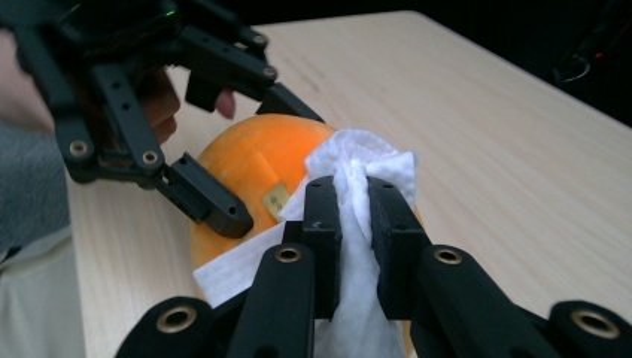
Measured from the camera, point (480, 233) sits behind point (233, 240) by 6 inches.
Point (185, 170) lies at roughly 4 inches from the camera.
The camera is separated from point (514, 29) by 56 inches.
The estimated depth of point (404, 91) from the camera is 16 inches.
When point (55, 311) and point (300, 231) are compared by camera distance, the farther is point (55, 311).
